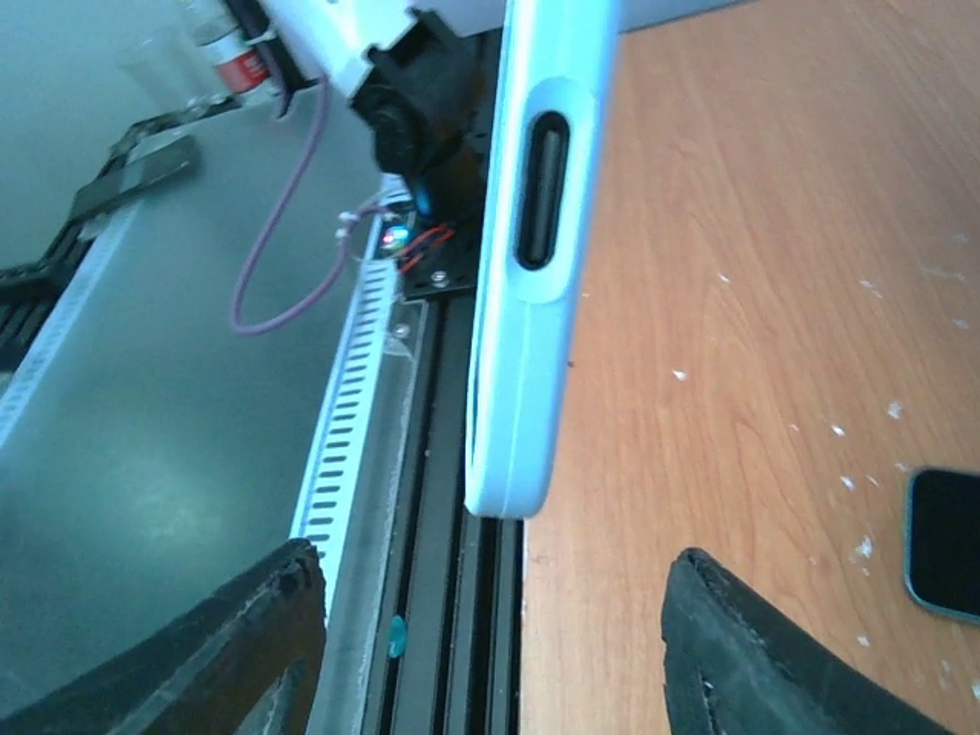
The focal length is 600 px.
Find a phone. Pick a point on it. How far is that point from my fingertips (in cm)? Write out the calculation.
Where the fingertips would meet: at (498, 569), depth ≈ 9.6 cm
Phone: at (944, 496), depth ≈ 28.4 cm
Forward = object depth - fingertip depth = 28.4 - 9.6 = 18.8 cm
Right of the fingertips ≈ 21.7 cm
Down from the fingertips ≈ 3.1 cm
Total distance = sqrt(forward^2 + right^2 + down^2) = sqrt(18.8^2 + 21.7^2 + 3.1^2) = 28.9 cm
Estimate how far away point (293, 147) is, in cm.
67.9
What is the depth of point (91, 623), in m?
0.40
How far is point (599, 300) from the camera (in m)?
0.42
